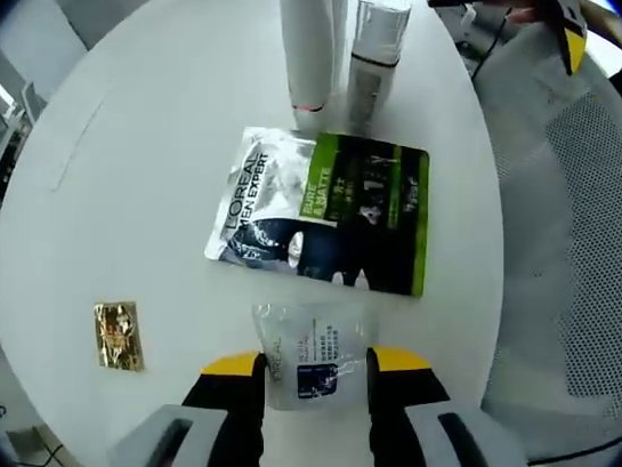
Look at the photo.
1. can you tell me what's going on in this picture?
a gripper is at a clear-looking packet on a round white table, with a men's face mask packet, a little gold sachet and a couple of bottles or tubes nearby.
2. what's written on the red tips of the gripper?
the tips are yellow and black, not red.
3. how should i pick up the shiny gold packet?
pinch it gently by its edges so it doesn't get squeezed or torn.
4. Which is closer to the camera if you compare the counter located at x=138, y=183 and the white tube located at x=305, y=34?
white tube
